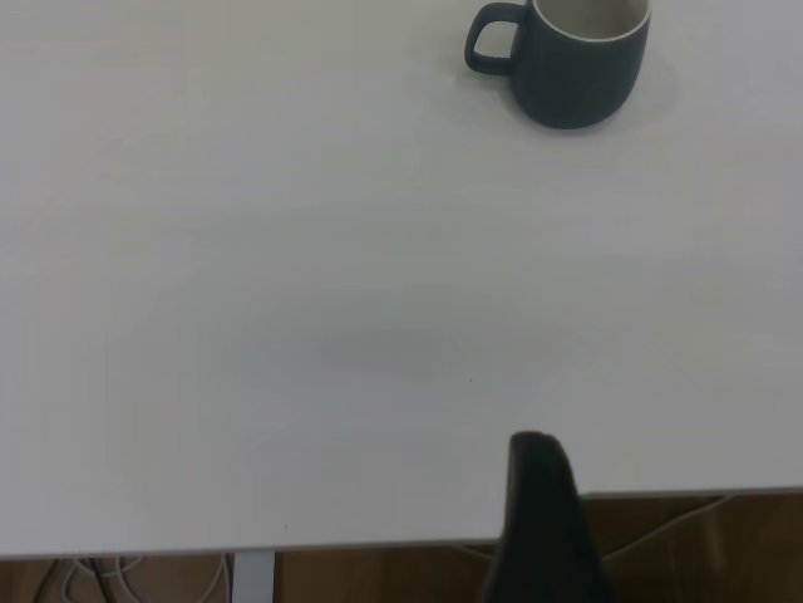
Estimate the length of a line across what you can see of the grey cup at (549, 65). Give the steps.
Physical size ≈ 12.4 cm
Endpoints: (467, 65), (640, 65)
Size in pixels = 640 − 467 = 173 px
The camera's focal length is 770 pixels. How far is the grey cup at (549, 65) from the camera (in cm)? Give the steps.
Depth = focal length × physical size / size in pixels = 770 × 12.4 / 173 = 55.2 cm
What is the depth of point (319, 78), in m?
0.60
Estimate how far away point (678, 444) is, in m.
0.48
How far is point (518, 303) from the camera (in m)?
0.52
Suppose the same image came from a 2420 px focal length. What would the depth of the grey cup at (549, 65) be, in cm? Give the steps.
Depth = focal length × physical size / size in pixels = 2420 × 12.4 / 173 = 173.5 cm
